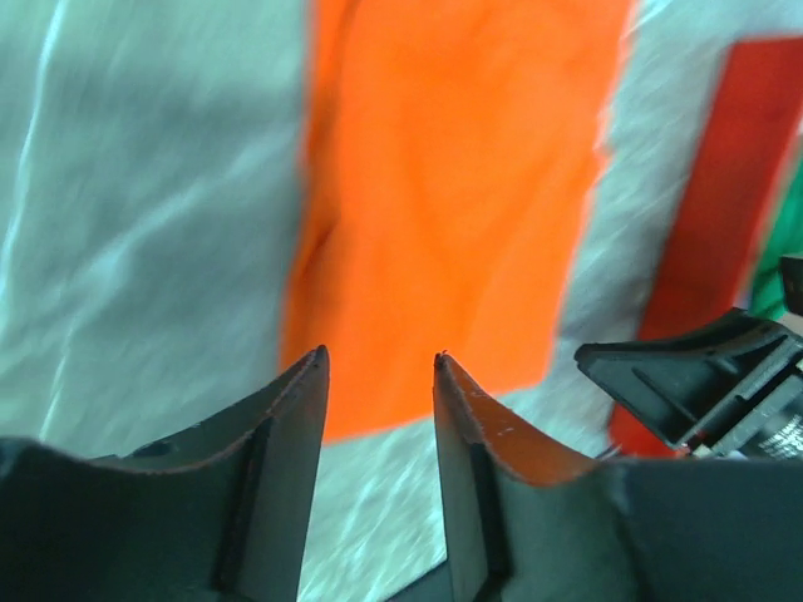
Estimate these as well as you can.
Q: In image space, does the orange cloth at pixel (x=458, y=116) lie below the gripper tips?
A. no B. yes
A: A.
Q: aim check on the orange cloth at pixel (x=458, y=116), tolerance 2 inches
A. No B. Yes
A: B.
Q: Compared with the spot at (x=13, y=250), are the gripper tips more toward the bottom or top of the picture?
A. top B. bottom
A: B.
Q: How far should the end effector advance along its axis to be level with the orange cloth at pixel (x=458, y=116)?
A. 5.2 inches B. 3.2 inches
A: A.
